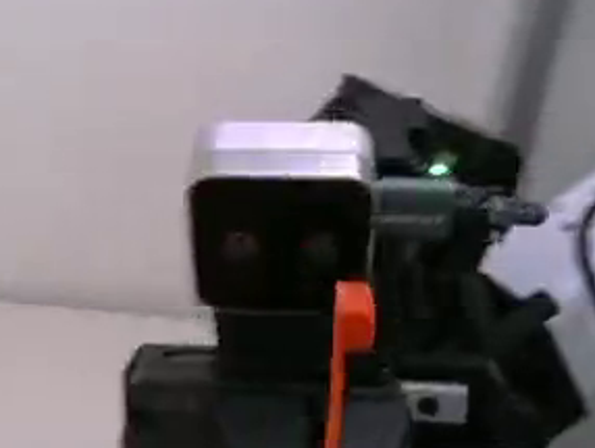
The camera sees the point at (163, 178) at a depth of 36.7 in.
The camera sees the point at (352, 242) at a depth of 7.5 in.
The camera sees the point at (496, 7) at a depth of 35.5 in.
The camera sees the point at (59, 403) at a depth of 30.8 in.
The camera sees the point at (113, 361) at a depth of 34.4 in.
The camera sees the point at (477, 378) at a depth of 8.9 in.
Relative to the camera, the point at (34, 57) sits at a depth of 34.0 in.
The point at (352, 242) lies at a distance from the point at (477, 378) of about 2.4 in.
